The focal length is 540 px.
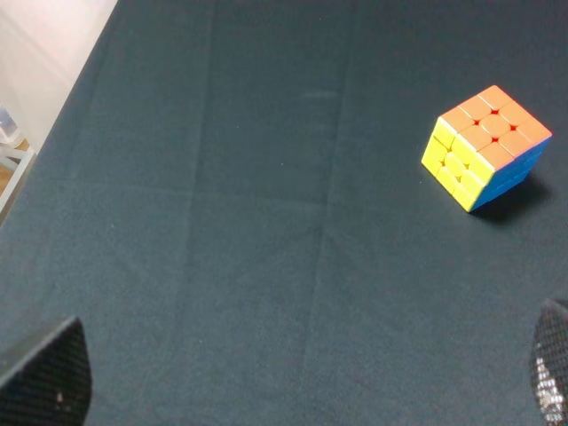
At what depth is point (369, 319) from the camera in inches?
14.25

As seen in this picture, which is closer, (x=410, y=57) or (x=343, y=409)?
(x=343, y=409)

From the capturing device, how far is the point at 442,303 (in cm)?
36.8

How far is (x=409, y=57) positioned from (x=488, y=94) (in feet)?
0.379

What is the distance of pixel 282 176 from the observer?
0.421 metres

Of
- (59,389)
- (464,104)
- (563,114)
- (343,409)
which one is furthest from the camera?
(563,114)

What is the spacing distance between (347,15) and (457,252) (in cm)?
26.0

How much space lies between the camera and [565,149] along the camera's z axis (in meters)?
0.435

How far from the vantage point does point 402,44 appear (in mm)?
497

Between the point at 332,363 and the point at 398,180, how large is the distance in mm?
153

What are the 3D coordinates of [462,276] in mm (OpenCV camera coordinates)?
(125, 46, 378)

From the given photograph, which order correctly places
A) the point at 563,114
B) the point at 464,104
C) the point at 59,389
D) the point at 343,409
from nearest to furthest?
the point at 59,389 < the point at 343,409 < the point at 464,104 < the point at 563,114

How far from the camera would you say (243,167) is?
42.6 centimetres

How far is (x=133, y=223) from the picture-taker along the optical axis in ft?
1.313

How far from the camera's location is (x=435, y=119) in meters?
0.451

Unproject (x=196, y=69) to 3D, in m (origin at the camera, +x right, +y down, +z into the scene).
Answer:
(-0.077, -0.125, 0.481)

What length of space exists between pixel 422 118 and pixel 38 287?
0.321 meters

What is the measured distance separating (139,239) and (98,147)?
94mm

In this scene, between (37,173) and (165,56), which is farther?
(165,56)

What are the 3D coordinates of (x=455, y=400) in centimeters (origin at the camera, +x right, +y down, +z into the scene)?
(10.6, 11.7, 33.6)

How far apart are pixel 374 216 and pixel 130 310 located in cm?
18.7

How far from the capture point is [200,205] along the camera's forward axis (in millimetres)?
408
